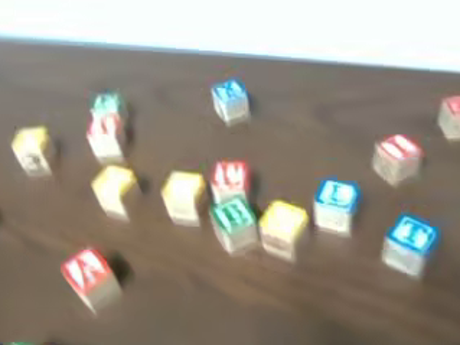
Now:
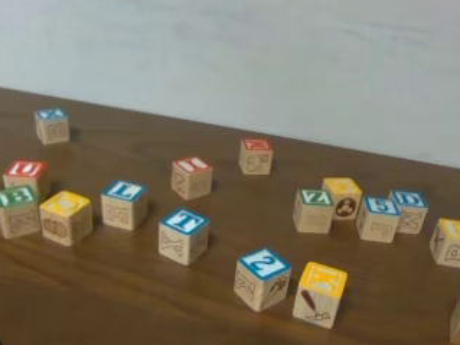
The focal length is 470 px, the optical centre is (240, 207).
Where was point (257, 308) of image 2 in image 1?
out of view
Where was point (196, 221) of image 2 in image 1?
[425, 231]
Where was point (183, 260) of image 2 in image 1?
[412, 272]
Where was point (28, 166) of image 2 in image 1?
[230, 169]
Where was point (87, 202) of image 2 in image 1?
[304, 215]
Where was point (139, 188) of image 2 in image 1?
[350, 189]
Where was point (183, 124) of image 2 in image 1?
[361, 73]
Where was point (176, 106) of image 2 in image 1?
[351, 51]
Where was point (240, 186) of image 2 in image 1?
[447, 158]
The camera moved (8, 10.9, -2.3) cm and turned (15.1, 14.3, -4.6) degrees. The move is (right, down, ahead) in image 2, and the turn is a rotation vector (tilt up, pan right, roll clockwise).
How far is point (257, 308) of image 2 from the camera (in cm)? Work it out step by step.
In image 1: out of view, so can't triangulate
Depth ≈ 34.1 cm
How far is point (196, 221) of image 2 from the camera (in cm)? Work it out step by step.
In image 1: (425, 231)
Lens distortion: small
Corrected for the turn = (425, 231) rotated by (-15.1, -14.3, 4.6) degrees = (297, 365)
Parallax in y = 365 - 221 = 144 px
Pixels from centre = 365 - 207 = 158 px
Depth = (focal length · move down - pixels from centre · move ahead) / parallax = (470 · 10.9 - 158 · (-2.3)) / 144 = (5123 - (-363.4)) / 144 = 5486.4 / 144 = 38.1 cm
